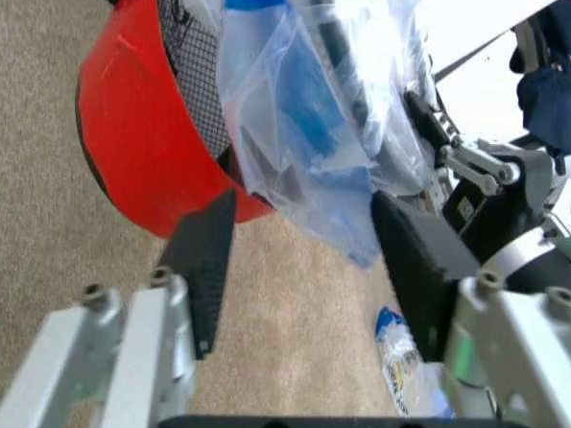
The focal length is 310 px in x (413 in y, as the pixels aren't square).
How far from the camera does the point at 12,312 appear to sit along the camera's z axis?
297mm

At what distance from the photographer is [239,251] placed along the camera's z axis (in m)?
0.57

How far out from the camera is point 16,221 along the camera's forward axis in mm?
314

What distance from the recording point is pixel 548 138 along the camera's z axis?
831 mm

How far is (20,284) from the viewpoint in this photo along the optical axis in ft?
1.00

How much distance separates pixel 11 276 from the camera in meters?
0.30

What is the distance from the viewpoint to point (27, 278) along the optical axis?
311 millimetres

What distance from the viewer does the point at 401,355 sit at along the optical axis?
2.944 feet
